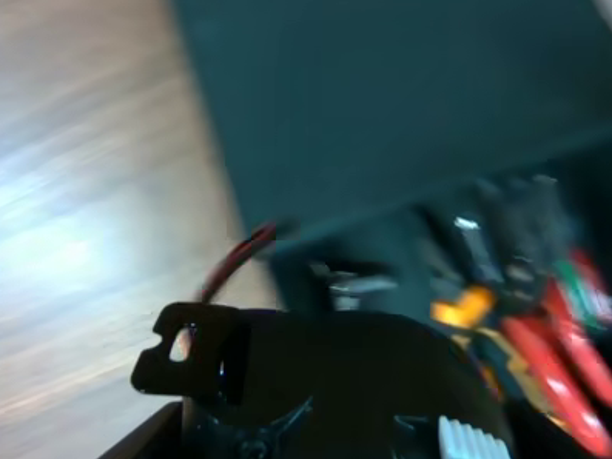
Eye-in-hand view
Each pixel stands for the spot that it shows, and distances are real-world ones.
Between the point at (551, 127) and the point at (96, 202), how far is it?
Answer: 24.5 cm
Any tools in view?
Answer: yes
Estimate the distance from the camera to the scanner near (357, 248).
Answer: scanner not visible
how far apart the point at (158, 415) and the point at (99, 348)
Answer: 25.1 cm
